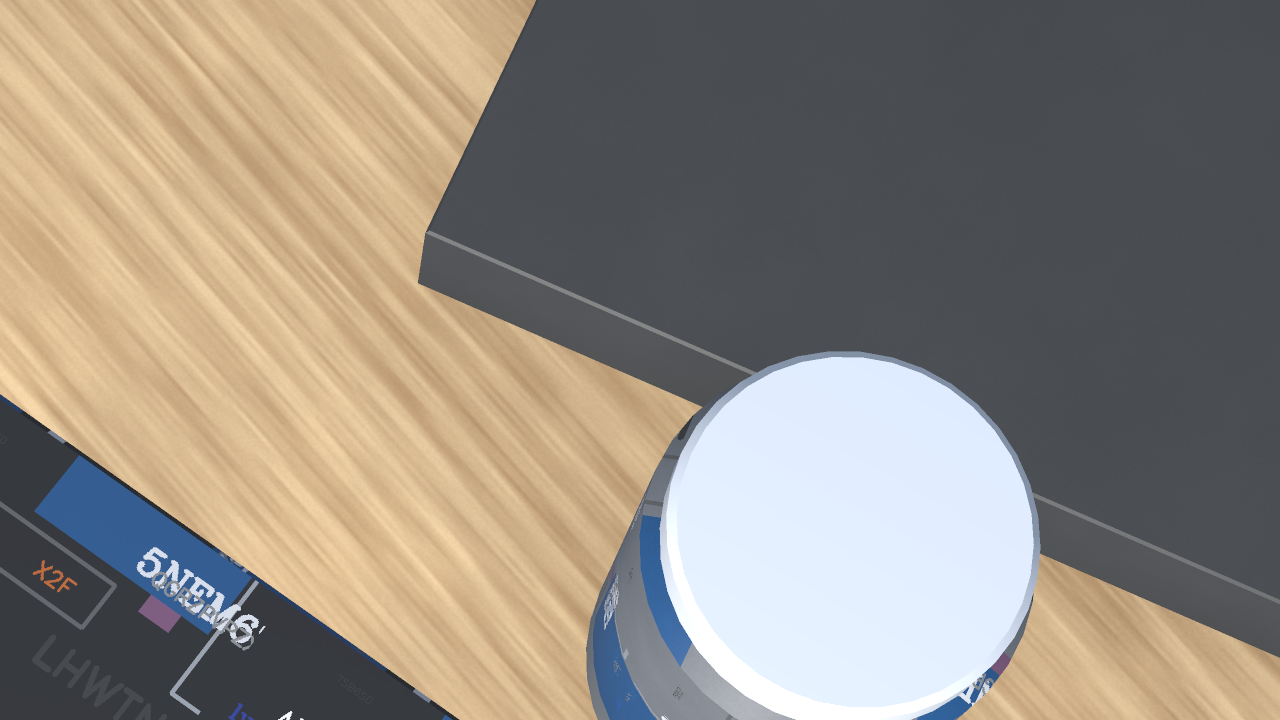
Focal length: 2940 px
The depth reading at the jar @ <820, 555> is 63cm.
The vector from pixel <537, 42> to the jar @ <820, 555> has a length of 20cm.
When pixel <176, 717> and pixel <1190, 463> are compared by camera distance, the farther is pixel <1190, 463>.
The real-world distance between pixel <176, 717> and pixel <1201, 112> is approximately 42cm.
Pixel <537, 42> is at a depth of 77cm.
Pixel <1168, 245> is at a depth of 77cm.
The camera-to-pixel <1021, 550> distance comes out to 64cm.
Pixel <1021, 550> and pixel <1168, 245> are 16cm apart.
